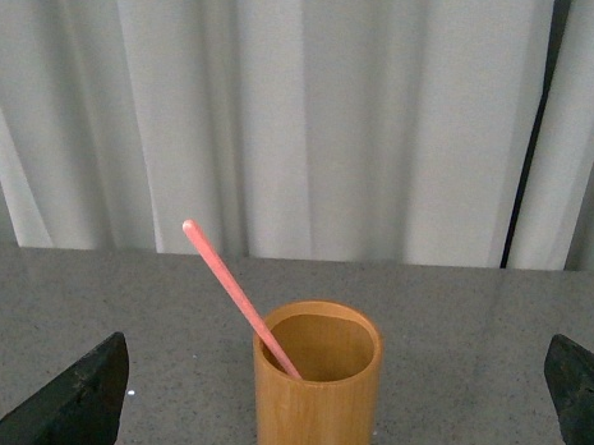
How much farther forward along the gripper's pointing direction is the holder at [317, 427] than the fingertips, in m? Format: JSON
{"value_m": 0.131}

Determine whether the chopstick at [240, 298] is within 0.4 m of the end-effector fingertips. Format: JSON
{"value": true}

